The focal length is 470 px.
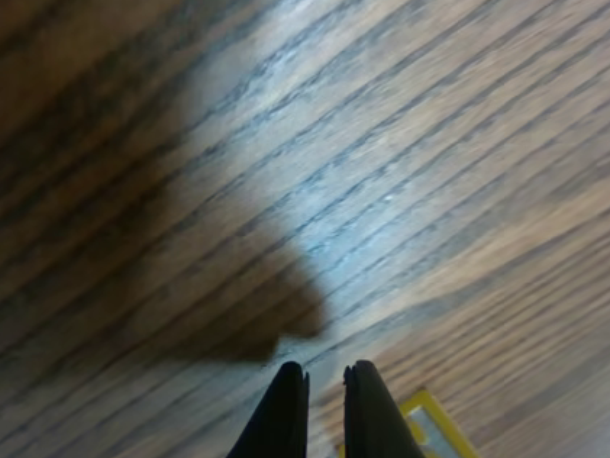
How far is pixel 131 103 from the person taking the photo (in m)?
0.069

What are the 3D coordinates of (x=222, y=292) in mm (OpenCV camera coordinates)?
(-15, 12, 90)

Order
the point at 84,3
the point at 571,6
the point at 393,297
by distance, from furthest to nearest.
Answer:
the point at 393,297 → the point at 571,6 → the point at 84,3

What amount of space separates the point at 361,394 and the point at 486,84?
60 millimetres

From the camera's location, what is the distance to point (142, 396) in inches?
3.76

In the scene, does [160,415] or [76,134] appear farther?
[160,415]

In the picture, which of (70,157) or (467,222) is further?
(467,222)

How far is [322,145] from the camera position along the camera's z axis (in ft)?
0.268

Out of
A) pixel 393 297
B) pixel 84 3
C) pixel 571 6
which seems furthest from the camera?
pixel 393 297

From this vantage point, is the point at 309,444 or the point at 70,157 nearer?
the point at 70,157

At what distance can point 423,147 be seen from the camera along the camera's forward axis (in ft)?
0.291

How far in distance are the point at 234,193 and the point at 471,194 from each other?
0.166ft

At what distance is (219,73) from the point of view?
71 mm

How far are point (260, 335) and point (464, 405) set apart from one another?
74 millimetres

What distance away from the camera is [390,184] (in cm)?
9.0

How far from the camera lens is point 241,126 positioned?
0.076 metres

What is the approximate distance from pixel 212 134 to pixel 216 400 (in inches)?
2.33

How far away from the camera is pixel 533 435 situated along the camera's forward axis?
160mm

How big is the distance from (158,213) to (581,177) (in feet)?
0.308

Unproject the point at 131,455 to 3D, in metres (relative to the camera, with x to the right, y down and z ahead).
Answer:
(-0.037, 0.048, 0.102)

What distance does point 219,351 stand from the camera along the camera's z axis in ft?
0.317

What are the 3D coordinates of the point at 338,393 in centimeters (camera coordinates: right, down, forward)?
(0.8, 4.0, 11.5)

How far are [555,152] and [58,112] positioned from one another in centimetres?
9.6
